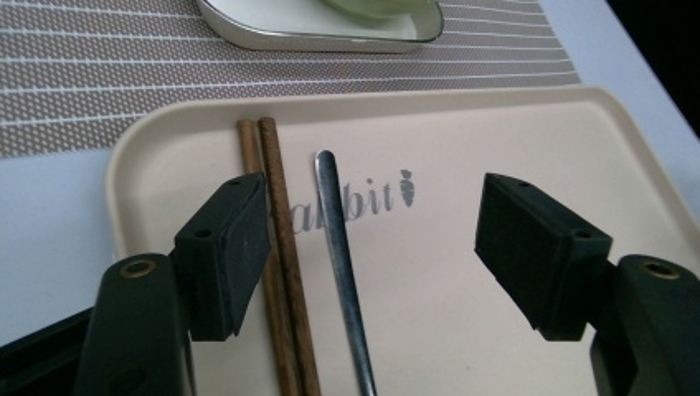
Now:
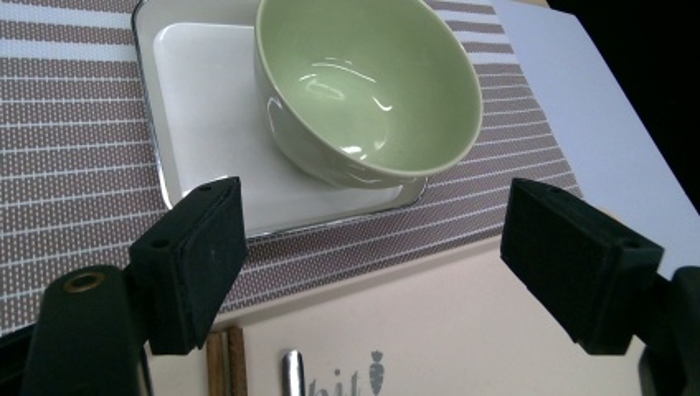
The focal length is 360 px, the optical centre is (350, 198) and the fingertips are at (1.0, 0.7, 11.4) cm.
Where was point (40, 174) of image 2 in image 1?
out of view
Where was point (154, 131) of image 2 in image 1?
out of view
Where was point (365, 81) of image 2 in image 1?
out of view
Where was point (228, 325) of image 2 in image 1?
[262, 116]
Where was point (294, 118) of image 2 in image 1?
out of view
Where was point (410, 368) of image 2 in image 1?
[438, 190]
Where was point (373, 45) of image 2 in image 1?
out of view
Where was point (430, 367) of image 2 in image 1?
[457, 192]
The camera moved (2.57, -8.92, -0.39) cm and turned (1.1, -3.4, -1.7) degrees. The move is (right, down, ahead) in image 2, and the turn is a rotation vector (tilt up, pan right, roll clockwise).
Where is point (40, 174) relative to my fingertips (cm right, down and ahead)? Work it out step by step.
In image 1: out of view, so can't triangulate
Estimated depth ≈ 15.6 cm
Right of the camera ≈ -13.6 cm
Down from the camera ≈ -1.1 cm
From the fingertips = (right, down, depth) − fingertips = (-13.6, -1.1, 15.6) − (1.0, 0.7, 11.4) = (-14.6, -1.8, 4.2) cm
Between the fingers? no
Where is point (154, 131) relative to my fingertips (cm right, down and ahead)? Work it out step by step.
In image 1: out of view, so can't triangulate
Estimated depth ≈ 16.7 cm
Right of the camera = (x − centre x) × depth / focal length = (154 − 350) × 16.7 / 360 = -9.1 cm
Down from the camera = (y − centre y) × depth / focal length = (131 − 198) × 16.7 / 360 = -3.1 cm
From the fingertips = (right, down, depth) − fingertips = (-9.1, -3.1, 16.7) − (1.0, 0.7, 11.4) = (-10.1, -3.8, 5.3) cm
Between the fingers? no
